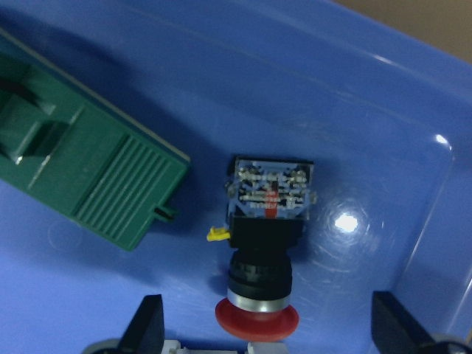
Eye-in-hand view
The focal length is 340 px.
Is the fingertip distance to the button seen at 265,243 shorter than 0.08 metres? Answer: yes
